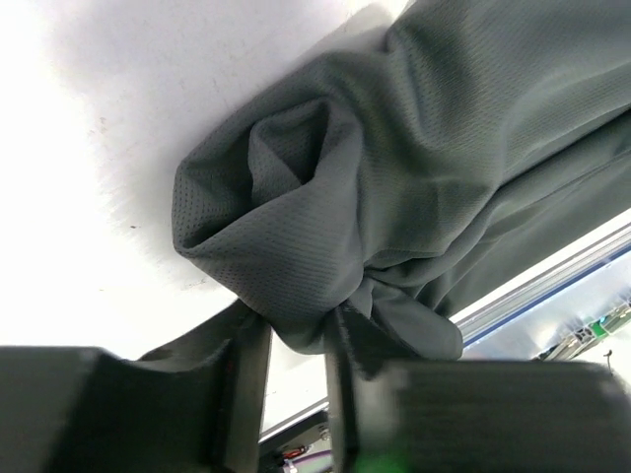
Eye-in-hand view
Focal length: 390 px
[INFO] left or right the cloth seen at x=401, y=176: right
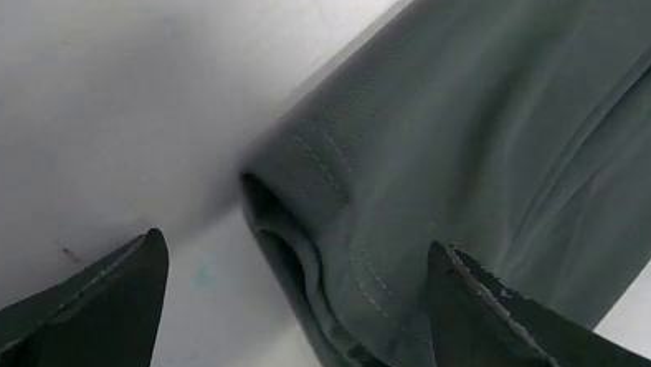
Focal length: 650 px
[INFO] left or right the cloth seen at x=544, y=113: right
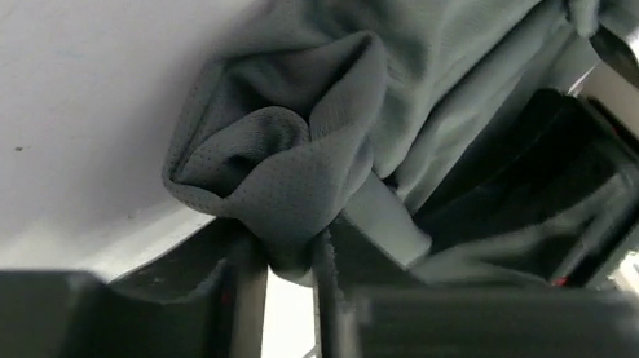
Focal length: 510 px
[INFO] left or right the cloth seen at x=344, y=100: right
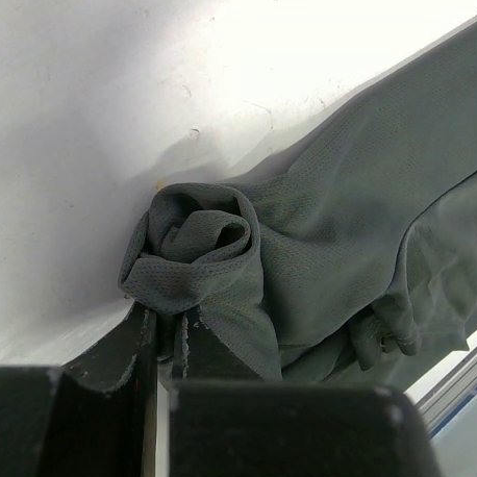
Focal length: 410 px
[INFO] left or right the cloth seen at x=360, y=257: right
